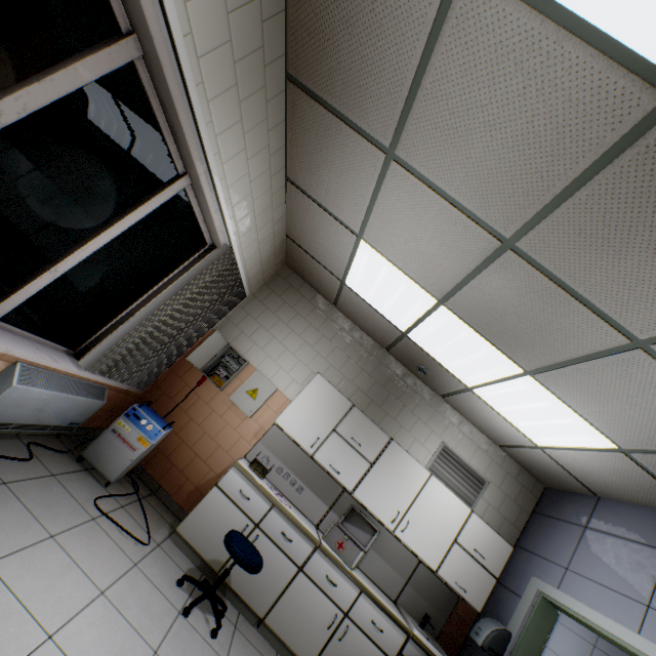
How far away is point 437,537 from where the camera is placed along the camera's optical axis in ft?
12.2

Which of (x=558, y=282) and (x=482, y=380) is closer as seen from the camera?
(x=558, y=282)

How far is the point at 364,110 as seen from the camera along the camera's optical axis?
2158 mm

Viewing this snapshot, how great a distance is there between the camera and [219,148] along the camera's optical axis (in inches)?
94.3

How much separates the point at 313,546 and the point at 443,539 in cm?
150

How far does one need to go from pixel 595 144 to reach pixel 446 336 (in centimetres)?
216

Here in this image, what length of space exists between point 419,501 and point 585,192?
11.4 feet

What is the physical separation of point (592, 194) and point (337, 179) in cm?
182

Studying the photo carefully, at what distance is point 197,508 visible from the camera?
3.38 metres

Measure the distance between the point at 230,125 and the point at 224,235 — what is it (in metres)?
1.02

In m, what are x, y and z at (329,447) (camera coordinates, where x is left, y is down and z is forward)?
(-0.02, 1.41, 3.87)

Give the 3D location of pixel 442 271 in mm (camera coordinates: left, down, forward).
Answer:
(-962, -479, 2762)

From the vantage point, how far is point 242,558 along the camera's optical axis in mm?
2719

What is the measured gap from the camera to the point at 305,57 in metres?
2.17

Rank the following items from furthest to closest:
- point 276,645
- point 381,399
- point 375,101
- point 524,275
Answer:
point 381,399
point 276,645
point 524,275
point 375,101

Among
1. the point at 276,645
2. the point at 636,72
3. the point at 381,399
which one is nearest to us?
the point at 636,72

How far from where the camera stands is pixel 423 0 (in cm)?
153

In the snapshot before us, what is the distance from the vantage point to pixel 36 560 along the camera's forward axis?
1.94m

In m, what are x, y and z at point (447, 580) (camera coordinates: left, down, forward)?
(-1.30, 2.76, 3.58)

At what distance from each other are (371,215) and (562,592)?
4.11 metres

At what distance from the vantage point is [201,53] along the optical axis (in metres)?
1.82

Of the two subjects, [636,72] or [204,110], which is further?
[204,110]

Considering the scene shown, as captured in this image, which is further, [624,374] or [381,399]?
[381,399]
